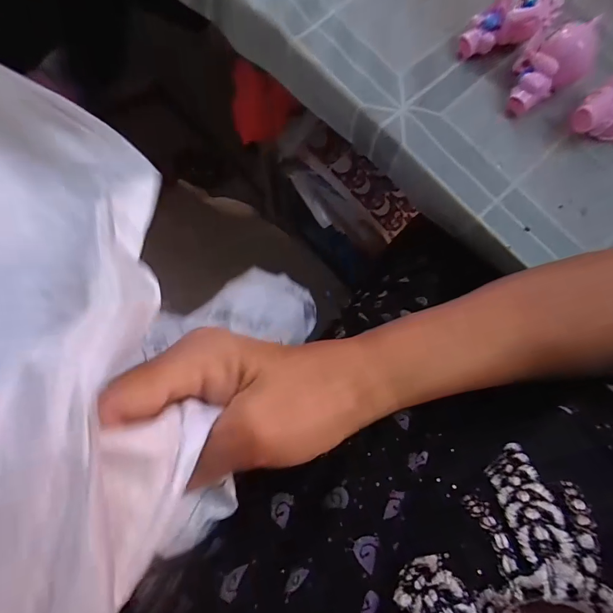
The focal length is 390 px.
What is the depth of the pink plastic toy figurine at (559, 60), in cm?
37.6
